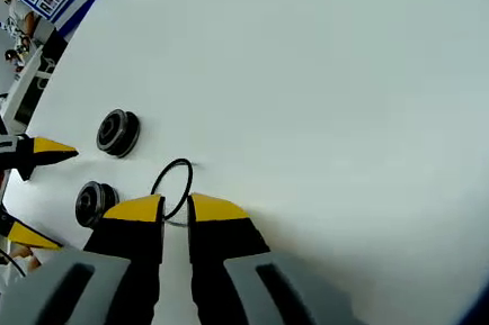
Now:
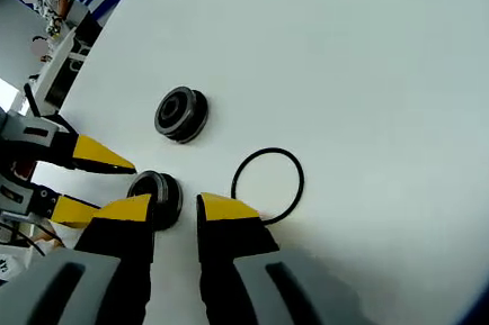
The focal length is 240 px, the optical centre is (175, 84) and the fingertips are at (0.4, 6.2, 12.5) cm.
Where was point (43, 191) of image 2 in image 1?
[3, 216]
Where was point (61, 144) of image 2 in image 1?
[24, 147]
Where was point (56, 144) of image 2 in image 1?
[20, 148]
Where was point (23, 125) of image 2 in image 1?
out of view
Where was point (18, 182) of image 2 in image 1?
out of view
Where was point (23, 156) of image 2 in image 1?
out of view
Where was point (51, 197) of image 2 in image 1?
[9, 221]
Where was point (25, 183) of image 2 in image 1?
out of view
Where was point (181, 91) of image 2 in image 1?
[116, 113]
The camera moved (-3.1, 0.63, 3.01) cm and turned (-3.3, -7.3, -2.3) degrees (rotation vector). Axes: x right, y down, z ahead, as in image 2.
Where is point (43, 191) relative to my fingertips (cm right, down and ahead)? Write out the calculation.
Match in image 1: (3, 216)
Lens distortion: too large to triangulate
Estimated depth ≈ 14.0 cm
Right of the camera ≈ -9.5 cm
Down from the camera ≈ 7.7 cm
From the fingertips = (right, down, depth) − fingertips = (-9.5, 7.7, 14.0) − (0.4, 6.2, 12.5) = (-9.9, 1.5, 1.5) cm
Would closing now pinch that exact spot? no
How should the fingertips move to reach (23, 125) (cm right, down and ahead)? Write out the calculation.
Match in image 1: out of view, so can't triangulate
Estimated depth ≈ 17.3 cm
Right of the camera ≈ -13.1 cm
Down from the camera ≈ 3.5 cm
From the fingertips = (right, down, depth) − fingertips = (-13.1, 3.5, 17.3) − (0.4, 6.2, 12.5) = (-13.5, -2.7, 4.8) cm
Would closing now pinch that exact spot? no
